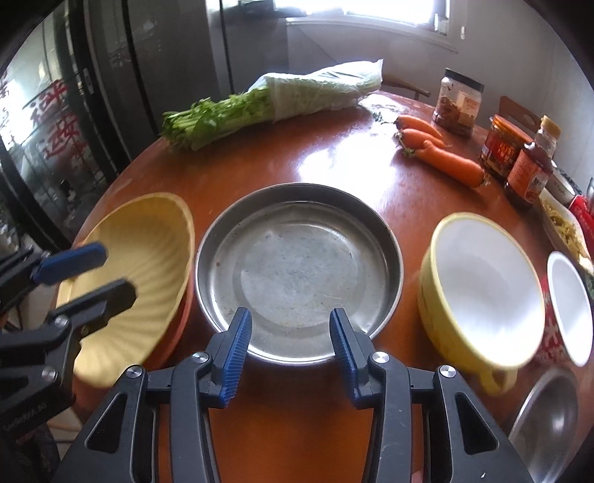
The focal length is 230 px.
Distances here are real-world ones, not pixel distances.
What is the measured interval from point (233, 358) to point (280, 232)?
103 millimetres

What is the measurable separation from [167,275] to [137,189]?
18.1cm

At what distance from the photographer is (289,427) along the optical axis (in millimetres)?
103

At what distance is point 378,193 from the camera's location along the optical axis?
8.39 inches

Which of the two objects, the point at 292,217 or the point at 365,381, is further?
the point at 292,217

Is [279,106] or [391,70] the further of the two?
[391,70]

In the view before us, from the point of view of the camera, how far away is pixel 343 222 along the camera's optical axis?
6.54 inches

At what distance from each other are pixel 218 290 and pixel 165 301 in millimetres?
37

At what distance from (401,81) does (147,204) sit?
1276 millimetres

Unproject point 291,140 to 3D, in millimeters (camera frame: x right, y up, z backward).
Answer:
(-2, 151, -280)

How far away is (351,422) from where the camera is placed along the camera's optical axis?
0.337ft

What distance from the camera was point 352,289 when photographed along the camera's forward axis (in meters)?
0.143

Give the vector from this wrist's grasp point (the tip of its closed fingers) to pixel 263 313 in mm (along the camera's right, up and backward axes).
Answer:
(-19, 0, -7)

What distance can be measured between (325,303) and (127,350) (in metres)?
0.133

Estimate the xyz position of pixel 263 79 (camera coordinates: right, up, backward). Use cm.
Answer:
(-4.1, 24.3, -25.0)

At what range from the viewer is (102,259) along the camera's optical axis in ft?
0.382

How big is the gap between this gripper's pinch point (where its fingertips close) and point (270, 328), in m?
0.017

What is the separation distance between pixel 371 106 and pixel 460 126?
0.651ft

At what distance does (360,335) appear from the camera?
3.72 inches

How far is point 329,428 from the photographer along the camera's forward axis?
0.102m

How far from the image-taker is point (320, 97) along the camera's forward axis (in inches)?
11.82

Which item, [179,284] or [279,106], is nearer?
[179,284]

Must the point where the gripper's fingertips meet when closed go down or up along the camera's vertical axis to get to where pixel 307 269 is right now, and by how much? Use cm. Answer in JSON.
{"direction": "up", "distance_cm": 2.6}

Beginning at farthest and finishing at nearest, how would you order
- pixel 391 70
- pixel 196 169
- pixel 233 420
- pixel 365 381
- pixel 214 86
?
pixel 391 70
pixel 214 86
pixel 196 169
pixel 233 420
pixel 365 381

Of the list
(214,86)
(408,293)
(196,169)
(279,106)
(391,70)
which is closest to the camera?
(408,293)

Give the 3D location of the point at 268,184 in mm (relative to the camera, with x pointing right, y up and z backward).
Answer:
(-24, 70, -223)

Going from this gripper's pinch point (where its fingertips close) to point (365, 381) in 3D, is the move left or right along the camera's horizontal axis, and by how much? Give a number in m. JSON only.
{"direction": "right", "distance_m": 0.025}
